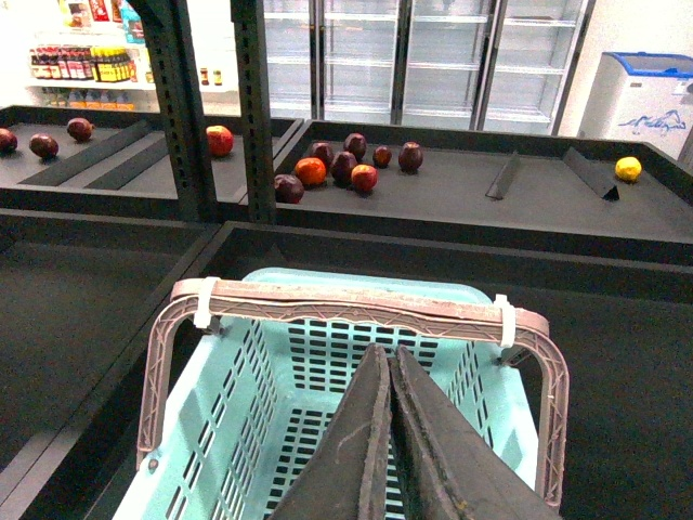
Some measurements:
<question>Find the real distance, not the image one, between point 649,190 and point 452,304.
(A) 236.1 cm
(B) 72.7 cm
(C) 131.0 cm
(D) 40.3 cm</question>
<answer>(C) 131.0 cm</answer>
<question>Tell me how far into the scene point 135,150 sits, measured from the camera.
(A) 144.0 cm
(B) 80.6 cm</question>
<answer>(A) 144.0 cm</answer>
<question>What's the camera's distance to point 47,140?
(A) 72.8 cm
(B) 131.5 cm</question>
<answer>(B) 131.5 cm</answer>
<question>Need depth of point 146,504 from the camera.
(A) 28.0 cm
(B) 114.4 cm
(C) 56.6 cm</question>
<answer>(A) 28.0 cm</answer>
<question>how far away is point 649,190 from the camera in this shot
(A) 254.7 cm
(B) 126.6 cm</question>
<answer>(B) 126.6 cm</answer>
<question>depth from camera for point 452,304
(A) 8.4 cm
(B) 15.4 cm
(C) 51.3 cm
(D) 28.1 cm</question>
<answer>(D) 28.1 cm</answer>
